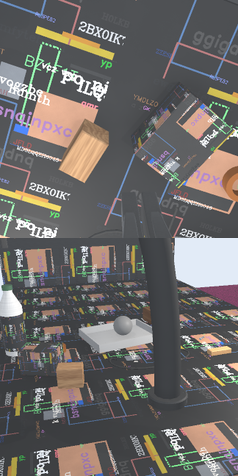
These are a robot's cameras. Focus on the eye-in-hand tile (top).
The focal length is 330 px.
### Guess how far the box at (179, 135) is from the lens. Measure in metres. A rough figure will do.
0.41

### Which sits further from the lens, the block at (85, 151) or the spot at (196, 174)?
spot at (196, 174)

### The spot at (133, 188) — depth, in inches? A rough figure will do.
20

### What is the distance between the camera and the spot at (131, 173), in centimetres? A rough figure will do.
49

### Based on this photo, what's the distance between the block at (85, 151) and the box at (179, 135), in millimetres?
120

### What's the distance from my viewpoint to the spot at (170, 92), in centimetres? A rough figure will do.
45

